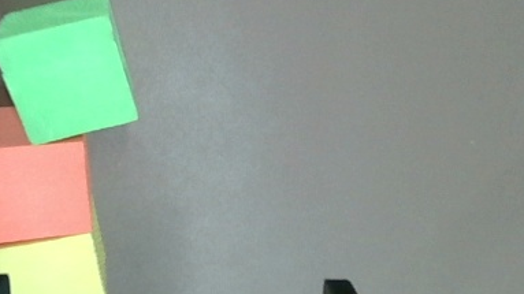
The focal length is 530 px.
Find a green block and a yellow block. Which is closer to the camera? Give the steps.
Green block: at (58, 55), depth: about 25.3 cm
Yellow block: at (55, 274), depth: about 29.8 cm
Comparison: 25.3 < 29.8
Answer: green block
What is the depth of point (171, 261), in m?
0.392
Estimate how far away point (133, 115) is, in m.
0.272
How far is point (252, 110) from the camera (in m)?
0.357
